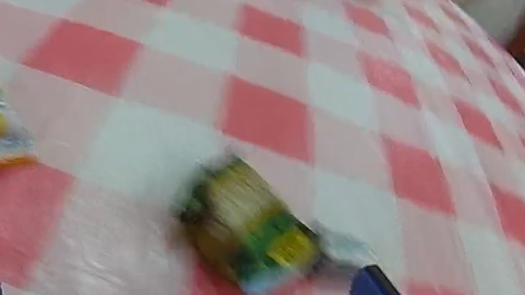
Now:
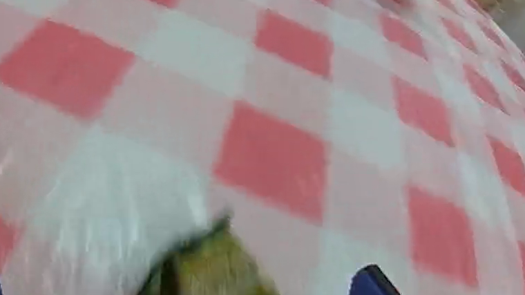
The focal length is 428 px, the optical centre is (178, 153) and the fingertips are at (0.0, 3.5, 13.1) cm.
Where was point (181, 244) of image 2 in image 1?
[209, 172]
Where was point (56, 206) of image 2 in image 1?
[99, 158]
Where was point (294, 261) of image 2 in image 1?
[296, 190]
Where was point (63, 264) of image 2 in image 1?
[112, 200]
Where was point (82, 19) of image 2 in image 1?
[92, 18]
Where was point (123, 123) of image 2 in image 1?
[142, 95]
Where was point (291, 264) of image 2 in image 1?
[295, 192]
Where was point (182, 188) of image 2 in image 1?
[199, 141]
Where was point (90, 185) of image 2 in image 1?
[125, 141]
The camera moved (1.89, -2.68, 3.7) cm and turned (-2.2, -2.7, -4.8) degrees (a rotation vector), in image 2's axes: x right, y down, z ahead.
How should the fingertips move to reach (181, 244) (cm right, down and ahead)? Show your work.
Match in image 1: (209, 172)
Lens distortion: small
Corrected for the turn = (209, 172) rotated by (2.2, 2.7, 4.8) degrees = (228, 159)
Disparity in y = 159 - 244 = -85 px
Pixels from centre = 159 - 153 = 6 px
Depth = (focal length · move down - pixels from centre · move ahead) / disparity = (428 · (-2.68) - 6 · 3.7) / (-85) = (-1147.04 - 22.2) / (-85) = -1169.24 / (-85) = 13.8 cm
Right of the camera = (x - centre x) · depth / focal length = (181 - 178) · 13.8 / 428 = 0.1 cm
Down from the camera = (y - centre y) · depth / focal length = (244 - 153) · 13.8 / 428 = 2.9 cm
From the fingertips = (right, down, depth) - fingertips = (0.1, 2.9, 13.8) - (0.0, 3.5, 13.1) = (0.1, -0.6, 0.7) cm
Would the fingertips close on that exact spot? maybe
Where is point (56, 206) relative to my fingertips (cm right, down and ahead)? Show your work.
Match in image 1: (99, 158)
Lens distortion: small
Corrected for the turn = (99, 158) rotated by (2.2, 2.7, 4.8) degrees = (120, 136)
Disparity in y = 136 - 206 = -70 px
Pixels from centre = 136 - 153 = -17 px
Depth = (focal length · move down - pixels from centre · move ahead) / disparity = (428 · (-2.68) - (-17) · 3.7) / (-70) = (-1147.04 - (-62.9)) / (-70) = -1084.14 / (-70) = 15.5 cm
Right of the camera ≈ -4.6 cm
Down from the camera ≈ 2.0 cm
From the fingertips = (right, down, depth) - fingertips = (-4.6, 2.0, 15.5) - (0.0, 3.5, 13.1) = (-4.6, -1.5, 2.4) cm
Would the fingertips close on that exact spot? no
